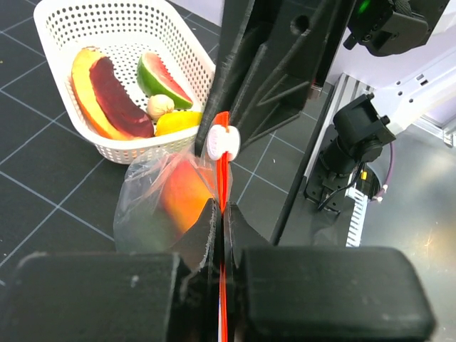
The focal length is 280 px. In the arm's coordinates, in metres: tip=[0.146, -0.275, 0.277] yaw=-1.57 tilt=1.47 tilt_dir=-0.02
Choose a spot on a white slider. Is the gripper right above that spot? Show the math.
White slider: pixel (221, 142)
Spot straight below the gripper: (222, 206)
Offset right in the image ≈ -0.009 m
Offset up in the image ≈ 0.012 m
Image right, in the arm's axes = (cos(yaw), sin(yaw)) = (cos(-1.57), sin(-1.57)) = (0.001, -1.000)
Image up, in the arm's axes = (-sin(yaw), cos(yaw)) = (1.000, 0.001)
Move = offset right × image right + offset up × image up = -0.009 × (0.001, -1.000) + 0.012 × (1.000, 0.001) = (0.012, 0.009) m
Target = tip + move = (0.146, -0.275) + (0.012, 0.009) = (0.158, -0.266) m
Distance to move = √(0.012² + 0.009²) = 0.015 m
Lined up (within 0.02 m)? 0.015 < 0.02, so yes
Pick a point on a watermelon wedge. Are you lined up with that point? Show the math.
Watermelon wedge: pixel (154, 78)
Spot straight below the gripper: (222, 206)
Offset right in the image ≈ -0.082 m
Offset up in the image ≈ 0.338 m
Image right, in the arm's axes = (cos(yaw), sin(yaw)) = (cos(-1.57), sin(-1.57)) = (0.001, -1.000)
Image up, in the arm's axes = (-sin(yaw), cos(yaw)) = (1.000, 0.001)
Move = offset right × image right + offset up × image up = -0.082 × (0.001, -1.000) + 0.338 × (1.000, 0.001) = (0.338, 0.082) m
Target = tip + move = (0.146, -0.275) + (0.338, 0.082) = (0.484, -0.193) m
Distance to move = √(0.338² + 0.082²) = 0.348 m
Lined up (within 0.02 m)? 0.348 ≥ 0.02, so no
